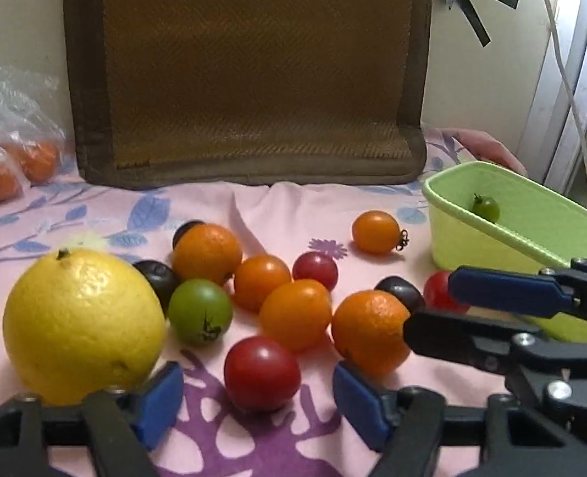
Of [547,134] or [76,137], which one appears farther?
[547,134]

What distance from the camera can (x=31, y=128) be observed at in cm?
29.3

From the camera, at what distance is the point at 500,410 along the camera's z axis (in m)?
0.082

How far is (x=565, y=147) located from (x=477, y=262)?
0.492 m

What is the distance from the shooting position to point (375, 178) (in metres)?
0.407

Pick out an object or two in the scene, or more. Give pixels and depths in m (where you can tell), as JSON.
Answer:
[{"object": "big yellow citrus", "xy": [83, 323], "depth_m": 0.115}, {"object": "light green tub", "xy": [530, 238]}, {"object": "brown woven cushion", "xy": [249, 40], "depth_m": 0.352}, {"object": "red tomato", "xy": [263, 374], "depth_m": 0.137}]

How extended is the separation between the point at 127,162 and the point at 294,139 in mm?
165

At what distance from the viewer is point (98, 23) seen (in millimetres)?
296

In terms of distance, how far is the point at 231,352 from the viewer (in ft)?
0.473

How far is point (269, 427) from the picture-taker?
0.471ft

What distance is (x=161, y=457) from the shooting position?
0.407 feet

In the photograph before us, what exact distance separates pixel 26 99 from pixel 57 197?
11.0 centimetres

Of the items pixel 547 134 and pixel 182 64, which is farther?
pixel 547 134

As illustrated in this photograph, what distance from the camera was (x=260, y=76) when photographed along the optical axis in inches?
14.69

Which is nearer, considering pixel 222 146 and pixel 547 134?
pixel 222 146

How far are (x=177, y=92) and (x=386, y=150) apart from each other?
0.753 feet

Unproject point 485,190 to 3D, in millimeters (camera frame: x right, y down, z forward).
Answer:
(178, -47, 352)

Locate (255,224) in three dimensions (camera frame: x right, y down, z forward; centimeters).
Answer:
(-2.5, -0.9, 26.5)
